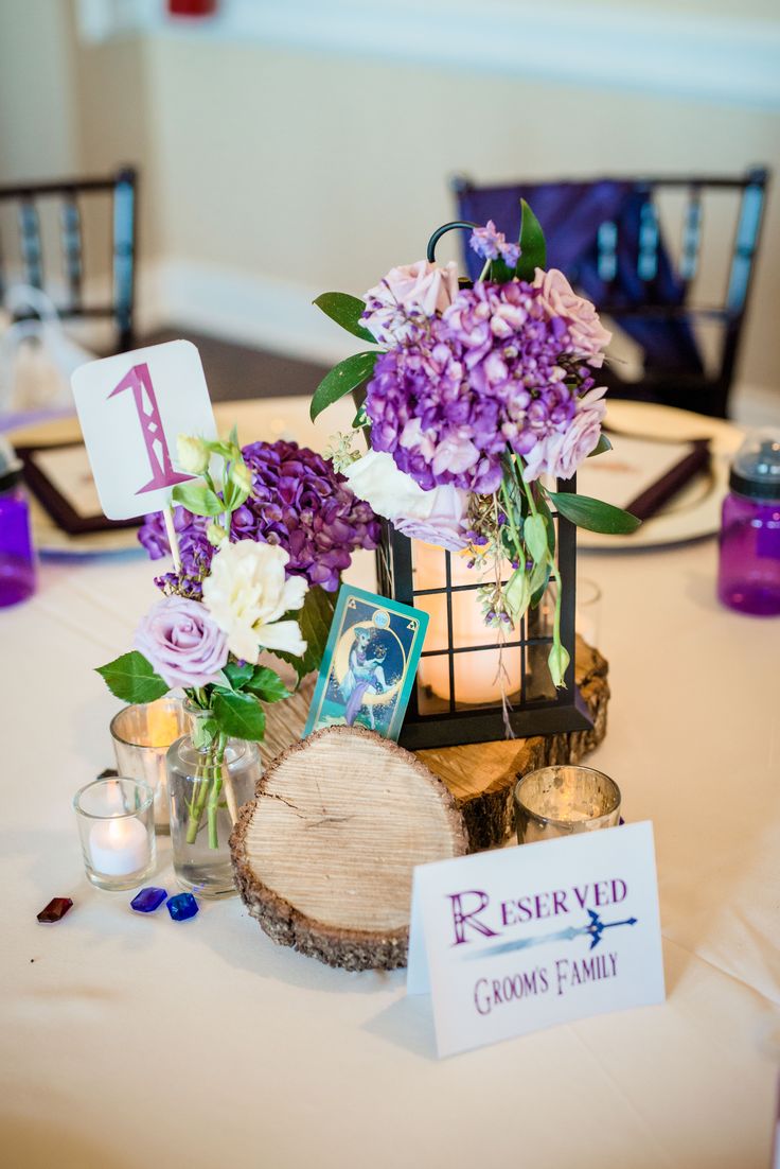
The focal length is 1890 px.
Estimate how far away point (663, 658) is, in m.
1.270
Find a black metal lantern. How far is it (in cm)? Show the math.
Position in the image: (475, 646)
Edge pixels: (433, 236), (499, 735)
Size in pixels = sqrt((499 - 433)^2 + (735 - 236)^2) = 503 px
Physical size ≈ 28.9 cm
Depth = focal length * physical size / size in pixels = 1890 * 28.9 / 503 = 108.6 cm
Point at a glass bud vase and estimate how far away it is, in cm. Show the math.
Position in the image: (207, 801)
Edge pixels: (202, 894), (211, 714)
Size in pixels = sqrt((211 - 202)^2 + (894 - 714)^2) = 180 px
Physical size ≈ 9.9 cm
Depth = focal length * physical size / size in pixels = 1890 * 9.9 / 180 = 104.0 cm
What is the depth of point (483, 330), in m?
0.902
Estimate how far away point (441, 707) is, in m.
1.092
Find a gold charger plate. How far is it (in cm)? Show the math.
Position in the image: (692, 496)
Edge pixels: (653, 547), (689, 411)
Size in pixels = sqrt((689 - 653)^2 + (547 - 411)^2) = 141 px
Physical size ≈ 11.3 cm
Depth = focal length * physical size / size in pixels = 1890 * 11.3 / 141 = 151.5 cm
